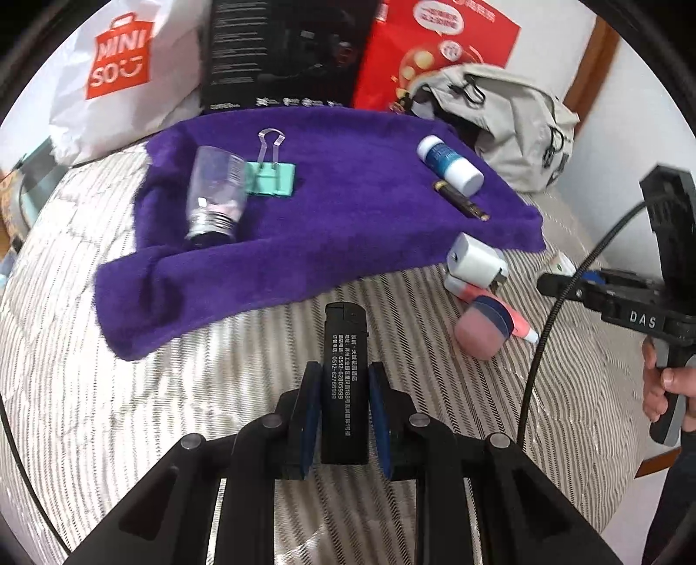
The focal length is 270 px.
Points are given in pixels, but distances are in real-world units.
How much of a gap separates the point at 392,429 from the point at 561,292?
0.171 metres

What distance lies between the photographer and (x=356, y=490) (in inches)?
4.12

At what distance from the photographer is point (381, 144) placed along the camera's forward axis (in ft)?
0.909

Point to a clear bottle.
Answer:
(215, 194)

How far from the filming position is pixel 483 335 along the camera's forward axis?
0.464 ft

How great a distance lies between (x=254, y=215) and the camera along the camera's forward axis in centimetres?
17.7

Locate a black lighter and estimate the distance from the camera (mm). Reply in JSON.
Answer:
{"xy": [344, 374], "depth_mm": 114}

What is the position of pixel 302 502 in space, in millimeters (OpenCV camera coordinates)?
(-19, 93, 97)

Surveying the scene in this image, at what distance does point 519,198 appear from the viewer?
0.742 feet

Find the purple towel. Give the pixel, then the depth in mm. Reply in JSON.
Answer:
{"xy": [348, 183], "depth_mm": 218}

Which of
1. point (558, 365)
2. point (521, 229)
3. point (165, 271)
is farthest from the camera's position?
point (521, 229)

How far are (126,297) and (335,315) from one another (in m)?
0.104

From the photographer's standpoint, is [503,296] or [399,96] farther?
[399,96]

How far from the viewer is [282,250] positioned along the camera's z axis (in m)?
0.128

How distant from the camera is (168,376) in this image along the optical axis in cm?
11.6

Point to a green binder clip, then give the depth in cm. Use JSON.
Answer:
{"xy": [269, 176], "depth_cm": 18.4}

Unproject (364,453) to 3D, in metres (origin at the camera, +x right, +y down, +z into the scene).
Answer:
(0.009, 0.064, 0.100)

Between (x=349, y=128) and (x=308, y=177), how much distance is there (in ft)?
0.374

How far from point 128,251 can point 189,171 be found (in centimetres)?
8.1

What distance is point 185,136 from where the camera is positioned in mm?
186

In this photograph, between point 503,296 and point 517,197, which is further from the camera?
point 517,197
